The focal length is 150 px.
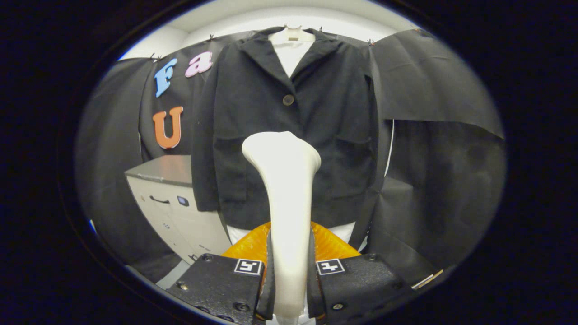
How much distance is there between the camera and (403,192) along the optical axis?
653 millimetres

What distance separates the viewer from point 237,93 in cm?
26.1

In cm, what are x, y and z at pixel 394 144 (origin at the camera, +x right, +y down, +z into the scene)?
(63.1, -14.2, 73.6)

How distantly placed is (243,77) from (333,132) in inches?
9.76

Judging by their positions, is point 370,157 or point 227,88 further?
point 370,157

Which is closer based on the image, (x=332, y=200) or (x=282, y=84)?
(x=282, y=84)

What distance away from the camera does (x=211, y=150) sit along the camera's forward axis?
285 mm

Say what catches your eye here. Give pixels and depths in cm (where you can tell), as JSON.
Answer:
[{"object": "black jacket", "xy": [259, 102], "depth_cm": 26.9}, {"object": "single button", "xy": [288, 99], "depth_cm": 26.9}, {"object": "grey-topped white cabinet", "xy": [174, 198], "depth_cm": 32.9}, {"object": "garment steamer", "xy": [284, 189], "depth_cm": 12.3}, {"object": "white hanger", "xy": [291, 35]}]

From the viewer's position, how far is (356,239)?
37.46 inches

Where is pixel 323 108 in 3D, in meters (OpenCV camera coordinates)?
(0.066, -0.137, 0.285)

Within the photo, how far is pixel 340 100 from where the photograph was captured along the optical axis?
28.2 centimetres

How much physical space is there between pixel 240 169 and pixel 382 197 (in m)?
0.914

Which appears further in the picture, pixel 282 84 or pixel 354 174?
pixel 354 174

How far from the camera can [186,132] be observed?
2.235 ft

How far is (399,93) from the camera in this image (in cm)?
50.6

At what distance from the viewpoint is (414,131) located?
21.87 inches

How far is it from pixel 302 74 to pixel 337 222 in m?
0.407

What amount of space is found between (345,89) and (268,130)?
0.208 meters
